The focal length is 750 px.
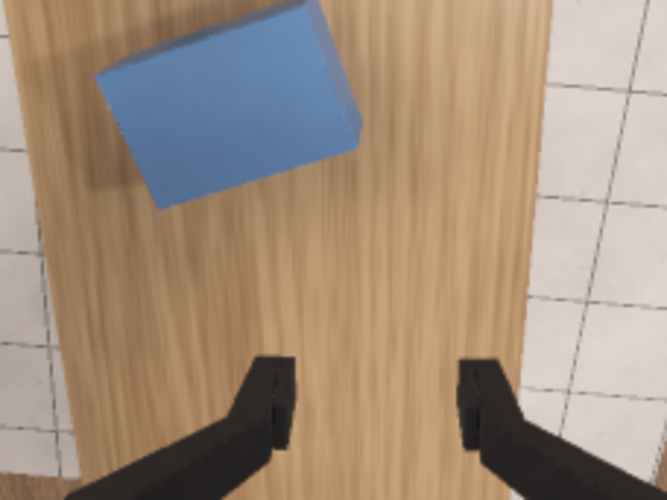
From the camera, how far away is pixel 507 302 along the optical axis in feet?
1.105

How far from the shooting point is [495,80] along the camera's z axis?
29.0 cm

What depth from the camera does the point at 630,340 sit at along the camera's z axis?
341 millimetres

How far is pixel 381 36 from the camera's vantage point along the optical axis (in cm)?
28.7

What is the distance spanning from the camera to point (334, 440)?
1.250 ft
